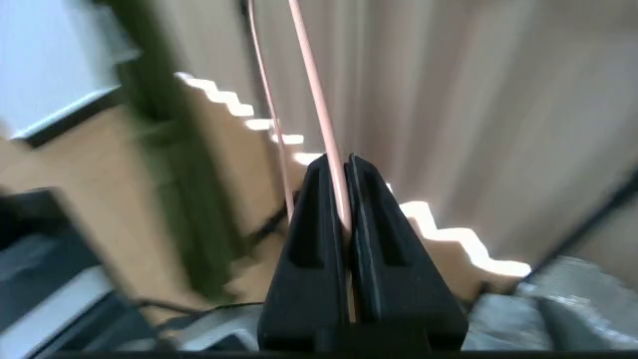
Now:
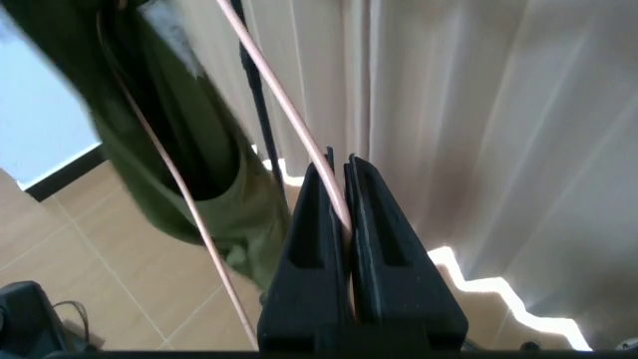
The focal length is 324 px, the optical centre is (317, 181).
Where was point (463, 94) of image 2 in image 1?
[436, 50]
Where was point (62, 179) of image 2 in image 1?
[58, 128]
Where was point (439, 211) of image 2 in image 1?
[413, 165]
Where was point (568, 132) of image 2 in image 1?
[522, 87]
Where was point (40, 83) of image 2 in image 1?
[36, 29]
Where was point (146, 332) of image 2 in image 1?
[142, 266]
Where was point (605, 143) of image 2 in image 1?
[550, 97]
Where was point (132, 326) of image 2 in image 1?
[129, 261]
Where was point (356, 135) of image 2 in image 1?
[342, 90]
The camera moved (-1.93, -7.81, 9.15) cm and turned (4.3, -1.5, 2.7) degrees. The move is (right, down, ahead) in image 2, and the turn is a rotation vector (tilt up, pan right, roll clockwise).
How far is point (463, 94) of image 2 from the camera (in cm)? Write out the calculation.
In image 1: (436, 50)
Lens distortion: small
With the camera's turn undone = (436, 50) rotated by (-4.3, 1.5, -2.7) degrees = (437, 71)
Shift in x = 437 - 463 = -26 px
Pixels from centre = 437 - 317 = 120 px
Depth = (focal length * move right - pixels from centre * move ahead) / shift = (324 * (-1.93) - 120 * 9.15) / (-26) = (-625.32 - 1098) / (-26) = -1723.32 / (-26) = 66.3 cm
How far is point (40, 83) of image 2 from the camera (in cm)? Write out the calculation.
In image 1: (36, 29)
Lens distortion: too large to triangulate
Depth by eye ~ 136.2 cm
